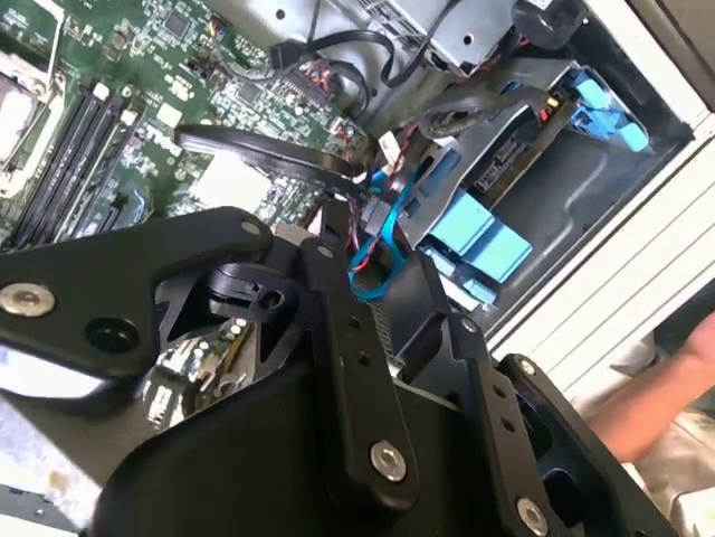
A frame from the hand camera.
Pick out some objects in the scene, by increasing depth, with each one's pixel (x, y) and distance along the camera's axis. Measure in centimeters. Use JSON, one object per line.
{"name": "black cable", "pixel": [465, 125], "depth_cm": 21.5}
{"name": "black cable", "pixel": [512, 43], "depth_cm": 23.4}
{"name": "blue cable", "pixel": [380, 177], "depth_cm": 26.9}
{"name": "blue cable", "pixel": [387, 233], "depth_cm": 27.0}
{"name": "black cable", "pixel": [283, 55], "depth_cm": 27.4}
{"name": "green circuit board", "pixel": [156, 55], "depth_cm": 28.8}
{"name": "black cable", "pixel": [229, 67], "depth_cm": 29.1}
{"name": "black cable", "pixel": [371, 168], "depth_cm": 29.1}
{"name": "black cable", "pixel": [345, 69], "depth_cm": 29.7}

